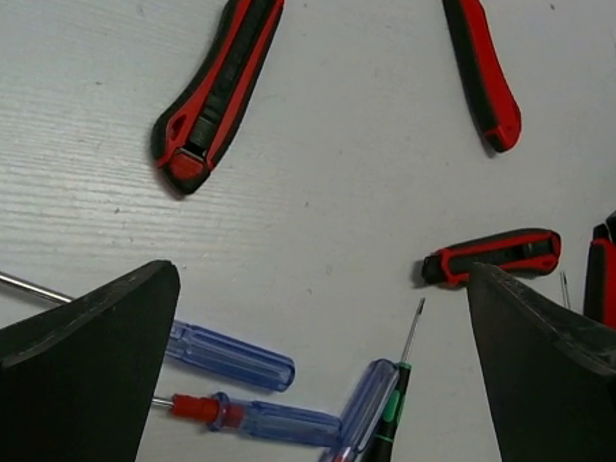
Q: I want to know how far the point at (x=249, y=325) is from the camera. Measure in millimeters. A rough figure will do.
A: 315
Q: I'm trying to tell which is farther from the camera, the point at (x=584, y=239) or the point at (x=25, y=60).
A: point at (x=584, y=239)
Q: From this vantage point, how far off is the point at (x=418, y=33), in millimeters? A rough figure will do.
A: 412
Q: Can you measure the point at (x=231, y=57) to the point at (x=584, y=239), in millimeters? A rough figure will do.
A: 369
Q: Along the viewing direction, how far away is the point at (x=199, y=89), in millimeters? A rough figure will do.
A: 300
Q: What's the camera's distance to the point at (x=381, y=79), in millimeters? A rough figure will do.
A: 387
